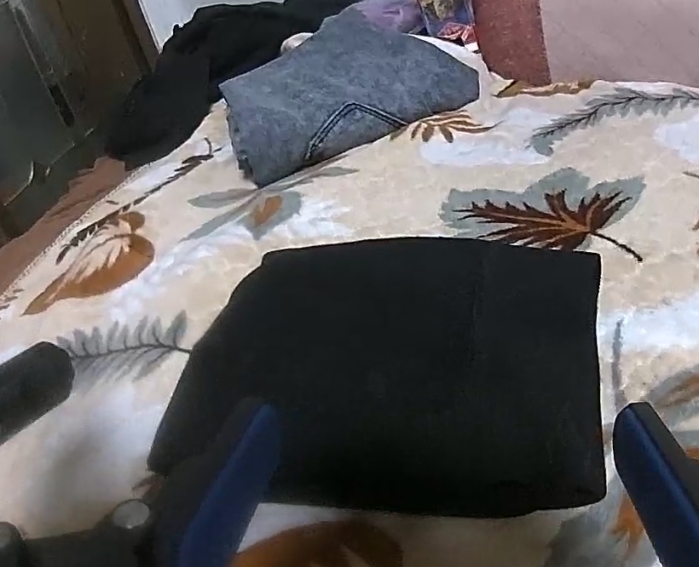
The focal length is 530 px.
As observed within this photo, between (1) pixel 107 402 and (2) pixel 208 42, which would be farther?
(2) pixel 208 42

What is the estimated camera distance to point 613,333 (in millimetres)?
253

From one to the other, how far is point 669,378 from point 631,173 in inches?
7.49

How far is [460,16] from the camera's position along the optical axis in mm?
577

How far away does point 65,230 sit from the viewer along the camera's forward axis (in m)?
0.581

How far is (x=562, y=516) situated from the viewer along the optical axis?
0.635 feet

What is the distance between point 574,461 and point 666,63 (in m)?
0.476

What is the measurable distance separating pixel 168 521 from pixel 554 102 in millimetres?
512

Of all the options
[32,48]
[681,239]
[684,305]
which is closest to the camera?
[684,305]

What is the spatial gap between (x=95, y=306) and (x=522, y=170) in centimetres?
37.6

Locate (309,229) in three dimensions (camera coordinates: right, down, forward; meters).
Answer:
(-0.032, -0.042, 0.409)

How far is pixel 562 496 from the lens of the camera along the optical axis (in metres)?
0.188

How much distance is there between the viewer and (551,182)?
0.371m

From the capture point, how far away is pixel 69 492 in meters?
0.280

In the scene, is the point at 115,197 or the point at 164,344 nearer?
the point at 164,344

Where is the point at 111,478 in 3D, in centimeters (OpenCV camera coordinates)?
(-14.8, 11.6, 28.0)

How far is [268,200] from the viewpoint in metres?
0.453

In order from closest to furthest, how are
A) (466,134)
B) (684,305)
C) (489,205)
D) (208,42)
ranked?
(684,305), (489,205), (466,134), (208,42)

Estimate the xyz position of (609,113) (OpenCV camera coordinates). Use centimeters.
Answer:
(23.4, -15.7, 41.9)

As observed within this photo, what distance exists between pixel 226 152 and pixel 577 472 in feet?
1.619

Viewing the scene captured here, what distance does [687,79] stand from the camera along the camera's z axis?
44.6cm

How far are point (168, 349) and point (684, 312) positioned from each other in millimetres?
327

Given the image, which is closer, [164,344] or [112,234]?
[164,344]
